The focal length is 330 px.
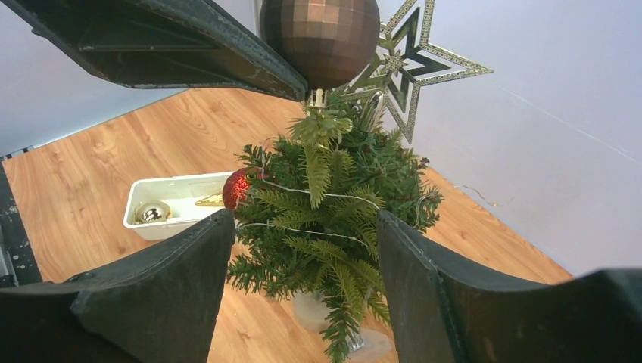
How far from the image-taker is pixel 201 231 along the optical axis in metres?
0.114

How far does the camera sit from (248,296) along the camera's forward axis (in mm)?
519

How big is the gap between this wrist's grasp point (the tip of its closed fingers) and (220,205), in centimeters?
49.3

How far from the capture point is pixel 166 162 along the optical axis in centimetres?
68.2

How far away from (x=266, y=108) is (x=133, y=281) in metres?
0.768

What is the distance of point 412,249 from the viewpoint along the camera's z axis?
96mm

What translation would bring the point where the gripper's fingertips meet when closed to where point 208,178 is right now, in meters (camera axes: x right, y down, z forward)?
(-0.193, -0.021, 0.444)

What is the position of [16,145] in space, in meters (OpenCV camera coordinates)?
(-0.685, -0.077, 0.731)

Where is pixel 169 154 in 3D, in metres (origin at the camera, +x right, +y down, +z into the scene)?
(-0.318, -0.054, 0.697)

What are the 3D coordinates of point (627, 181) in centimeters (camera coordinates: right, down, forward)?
(42.7, 0.2, 44.3)

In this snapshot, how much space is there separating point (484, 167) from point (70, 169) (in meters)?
0.821

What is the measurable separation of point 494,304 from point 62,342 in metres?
0.073

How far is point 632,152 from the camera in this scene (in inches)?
16.75

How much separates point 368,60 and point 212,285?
0.337ft

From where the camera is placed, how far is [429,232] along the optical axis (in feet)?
2.006

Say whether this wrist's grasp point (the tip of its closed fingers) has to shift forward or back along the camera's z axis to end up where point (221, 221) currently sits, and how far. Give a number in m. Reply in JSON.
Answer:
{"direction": "back", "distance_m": 0.019}

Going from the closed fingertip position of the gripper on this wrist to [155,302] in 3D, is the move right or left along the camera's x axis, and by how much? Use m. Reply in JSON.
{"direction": "left", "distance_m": 0.034}

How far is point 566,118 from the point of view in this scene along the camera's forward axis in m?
0.464

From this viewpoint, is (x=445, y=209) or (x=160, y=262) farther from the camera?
(x=445, y=209)

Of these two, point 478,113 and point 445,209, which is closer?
point 478,113

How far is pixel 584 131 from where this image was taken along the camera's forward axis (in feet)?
1.495

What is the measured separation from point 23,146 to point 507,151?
3.357 feet

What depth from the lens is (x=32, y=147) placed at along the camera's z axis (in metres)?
0.722

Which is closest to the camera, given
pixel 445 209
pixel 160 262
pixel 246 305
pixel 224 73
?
pixel 160 262

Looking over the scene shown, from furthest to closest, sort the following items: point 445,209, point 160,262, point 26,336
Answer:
point 445,209 → point 160,262 → point 26,336

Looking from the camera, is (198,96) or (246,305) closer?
(246,305)

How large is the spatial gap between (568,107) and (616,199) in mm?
152
